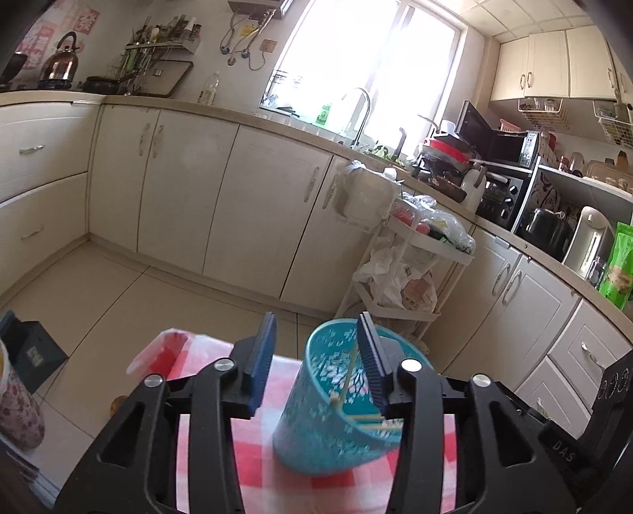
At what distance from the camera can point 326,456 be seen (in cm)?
15.1

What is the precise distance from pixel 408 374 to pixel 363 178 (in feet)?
2.491

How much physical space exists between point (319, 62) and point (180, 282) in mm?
1496

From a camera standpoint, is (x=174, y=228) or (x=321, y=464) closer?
(x=321, y=464)

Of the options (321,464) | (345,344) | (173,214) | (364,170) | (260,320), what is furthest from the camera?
(260,320)

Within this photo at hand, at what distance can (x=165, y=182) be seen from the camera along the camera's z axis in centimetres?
83.1

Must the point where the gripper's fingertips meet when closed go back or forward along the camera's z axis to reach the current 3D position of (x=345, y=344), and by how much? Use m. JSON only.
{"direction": "forward", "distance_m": 0.103}

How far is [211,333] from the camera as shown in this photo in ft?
2.790

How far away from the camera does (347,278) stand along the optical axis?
105.7 cm

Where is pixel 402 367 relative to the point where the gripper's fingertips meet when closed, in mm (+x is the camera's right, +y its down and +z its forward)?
(30, 3, -56)

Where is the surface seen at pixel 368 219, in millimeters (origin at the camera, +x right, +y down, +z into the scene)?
(186, -130, 819)

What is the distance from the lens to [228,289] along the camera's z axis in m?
1.066

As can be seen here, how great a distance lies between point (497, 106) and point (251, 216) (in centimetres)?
177.1

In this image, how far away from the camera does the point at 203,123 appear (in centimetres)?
75.3

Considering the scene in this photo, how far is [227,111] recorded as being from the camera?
0.744m

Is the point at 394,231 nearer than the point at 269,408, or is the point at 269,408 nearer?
the point at 269,408

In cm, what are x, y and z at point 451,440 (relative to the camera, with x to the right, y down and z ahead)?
(22.5, 30.2, 26.8)

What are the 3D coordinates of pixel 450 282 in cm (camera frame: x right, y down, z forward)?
(57.2, 10.4, 91.1)

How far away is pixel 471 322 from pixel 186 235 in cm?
127.1

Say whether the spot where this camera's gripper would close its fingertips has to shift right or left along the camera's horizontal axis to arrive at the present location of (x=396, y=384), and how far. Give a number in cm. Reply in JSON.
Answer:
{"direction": "right", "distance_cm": 2.8}

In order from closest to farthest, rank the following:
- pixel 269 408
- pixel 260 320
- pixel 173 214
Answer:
pixel 269 408 < pixel 173 214 < pixel 260 320

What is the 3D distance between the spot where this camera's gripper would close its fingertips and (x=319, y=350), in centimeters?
10.1

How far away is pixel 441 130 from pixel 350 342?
1.410 m

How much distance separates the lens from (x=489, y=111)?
1.150 metres

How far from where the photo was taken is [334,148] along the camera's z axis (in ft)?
2.730

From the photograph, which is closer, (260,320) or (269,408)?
(269,408)

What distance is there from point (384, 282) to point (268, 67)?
52.40 inches
